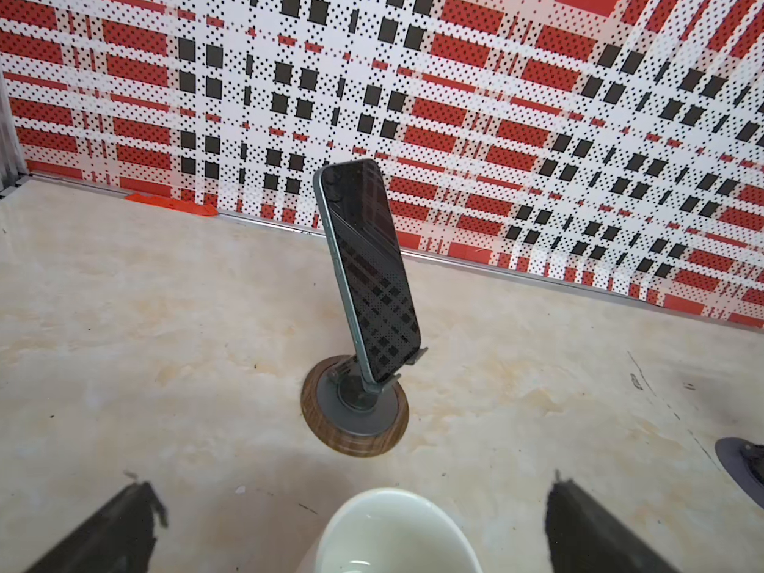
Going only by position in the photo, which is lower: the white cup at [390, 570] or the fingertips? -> the white cup at [390, 570]
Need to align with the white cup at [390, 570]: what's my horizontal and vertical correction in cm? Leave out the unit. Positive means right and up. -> 2.5, -16.0
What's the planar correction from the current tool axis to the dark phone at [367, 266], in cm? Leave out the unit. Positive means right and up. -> 1.5, -4.0
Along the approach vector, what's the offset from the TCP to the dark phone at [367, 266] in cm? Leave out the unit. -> 20.0
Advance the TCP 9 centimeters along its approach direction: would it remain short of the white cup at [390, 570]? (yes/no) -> no
